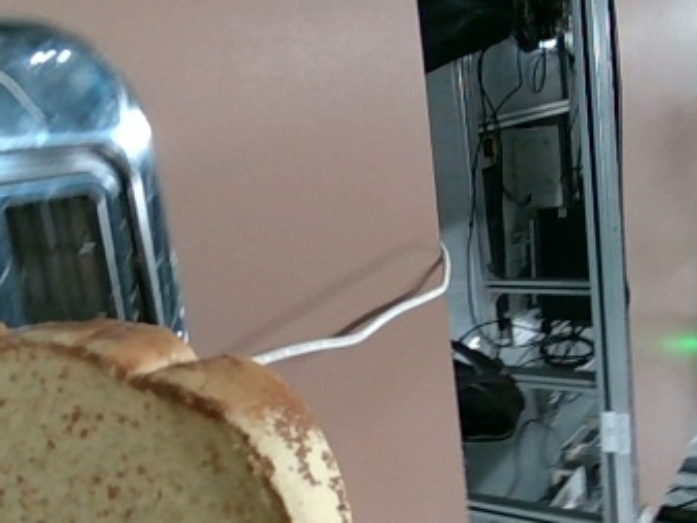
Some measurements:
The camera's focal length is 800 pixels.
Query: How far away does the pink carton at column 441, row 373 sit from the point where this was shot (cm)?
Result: not in the image
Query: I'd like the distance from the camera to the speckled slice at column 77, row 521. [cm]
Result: roughly 17.3 centimetres
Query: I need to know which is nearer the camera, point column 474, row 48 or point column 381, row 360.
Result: point column 381, row 360
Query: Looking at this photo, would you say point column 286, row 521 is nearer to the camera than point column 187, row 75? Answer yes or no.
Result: yes
